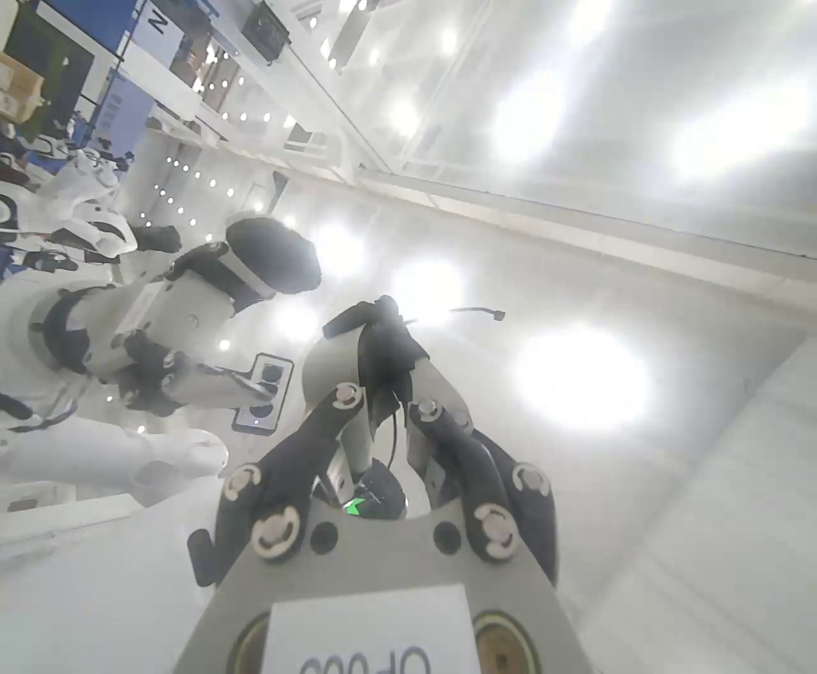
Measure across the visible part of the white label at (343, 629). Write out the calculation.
Physical size ~ 3.7 cm
Edges: (268, 629), (472, 629)
Size in pixels = 472 - 268 = 204 px
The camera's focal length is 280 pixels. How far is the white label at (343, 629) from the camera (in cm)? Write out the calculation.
Distance from the camera = focal length * physical size / size in pixels = 280 * 3.7 / 204 = 5.1 cm
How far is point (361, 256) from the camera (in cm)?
336.7
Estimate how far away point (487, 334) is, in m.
2.27
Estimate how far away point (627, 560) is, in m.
1.42
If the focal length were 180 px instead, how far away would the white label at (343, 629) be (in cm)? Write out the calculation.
Distance from the camera = focal length * physical size / size in pixels = 180 * 3.7 / 204 = 3.3 cm
